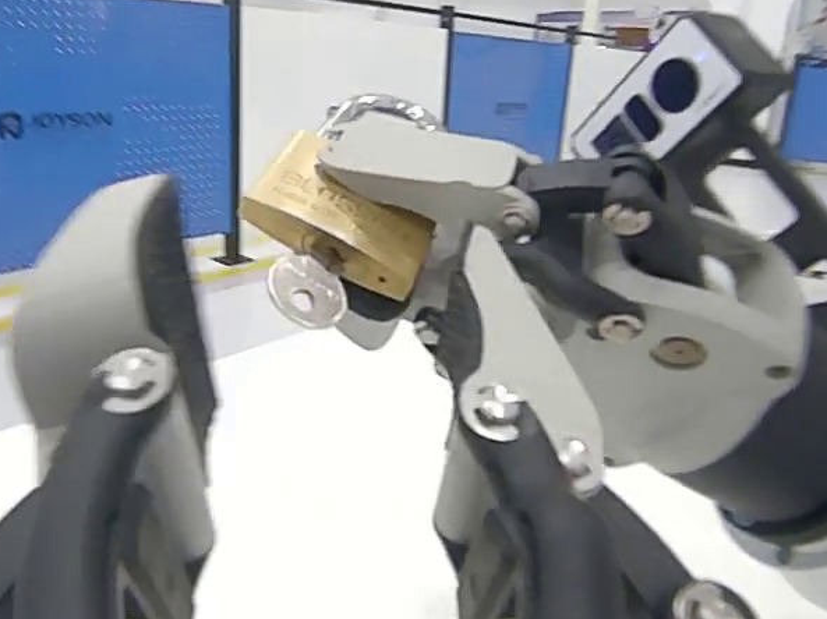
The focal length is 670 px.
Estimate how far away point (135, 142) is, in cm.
240.2
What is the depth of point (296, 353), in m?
0.634
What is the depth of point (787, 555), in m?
0.174
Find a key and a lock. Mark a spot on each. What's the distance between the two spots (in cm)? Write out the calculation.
Key: pixel (308, 297), depth ≈ 16.2 cm
Lock: pixel (336, 216), depth ≈ 16.0 cm
Difference in the image plane ≈ 2.1 cm
Depth difference = 16.2 - 16.0 = 0.2 cm
Total distance = √(difference in the image plane² + depth difference²) = √(2.1² + 0.2²) = 2.1 cm
